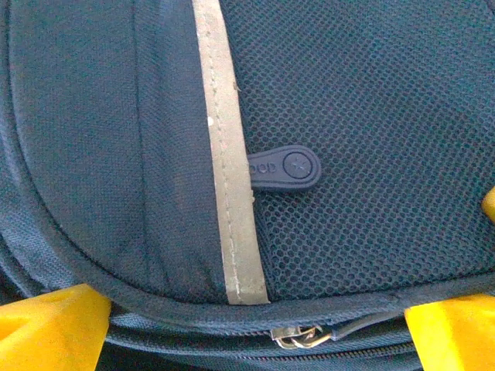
Relative to the end effector, the metal zipper slider @ [298, 335] falls on the right.
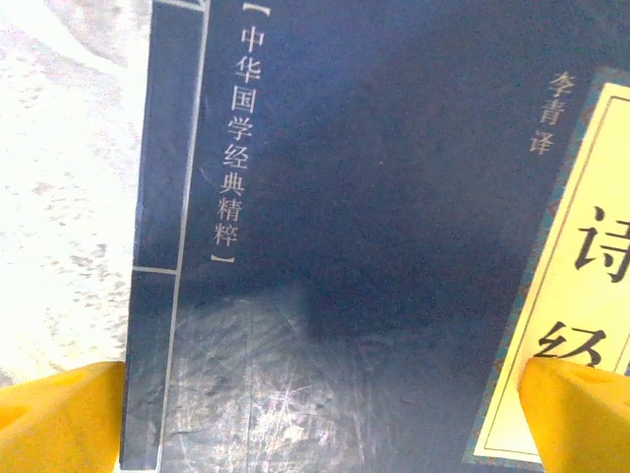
Relative to the end effector, the yellow label @ [591, 266] falls on the right.
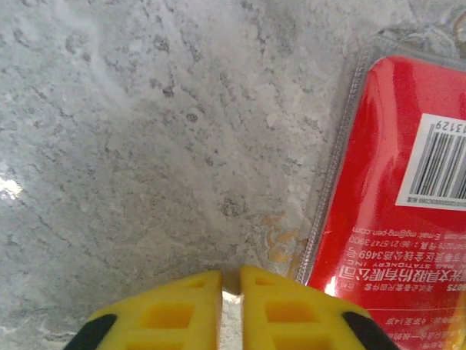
Relative to the end effector, the pack @ [389, 192] falls on the right.
